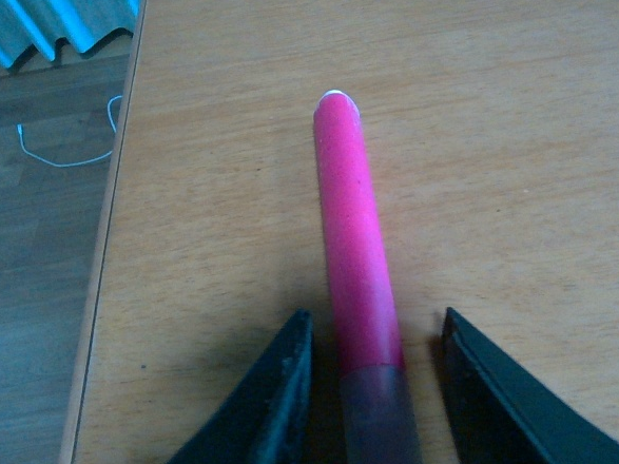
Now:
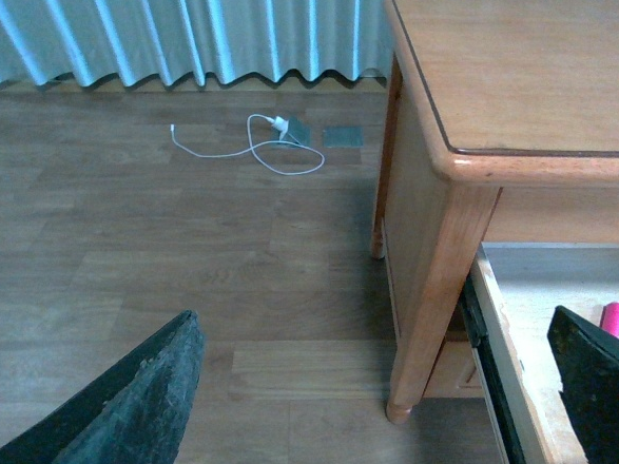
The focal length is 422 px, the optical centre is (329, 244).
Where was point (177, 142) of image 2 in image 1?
[28, 150]
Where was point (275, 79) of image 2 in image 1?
hidden
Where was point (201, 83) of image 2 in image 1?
[51, 57]
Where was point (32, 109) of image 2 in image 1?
out of view
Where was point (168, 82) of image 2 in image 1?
[6, 64]
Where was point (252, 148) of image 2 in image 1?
hidden
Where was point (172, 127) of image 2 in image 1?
[20, 127]
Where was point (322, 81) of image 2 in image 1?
hidden
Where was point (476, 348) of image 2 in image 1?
out of view
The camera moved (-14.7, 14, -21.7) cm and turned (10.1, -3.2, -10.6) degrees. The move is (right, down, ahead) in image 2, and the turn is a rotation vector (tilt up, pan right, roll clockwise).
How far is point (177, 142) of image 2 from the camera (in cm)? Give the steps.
Same point in image 1: (28, 150)
Lens distortion: small
Corrected for the turn = (28, 150) rotated by (-10.1, 3.2, 10.6) degrees = (85, 180)
Disparity in x = 85 - 177 = -92 px
Pixels from centre = 85 - 329 = -244 px
Depth = (focal length × move right - pixels from centre × move ahead) / disparity = (422 × (-14.7) - (-244) × (-21.7)) / (-92) = (-6203.4 - 5294.8) / (-92) = -11498.2 / (-92) = 125.0 cm
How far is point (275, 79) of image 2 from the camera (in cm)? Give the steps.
Same point in image 1: hidden, so can't triangulate
Depth ≈ 146.2 cm
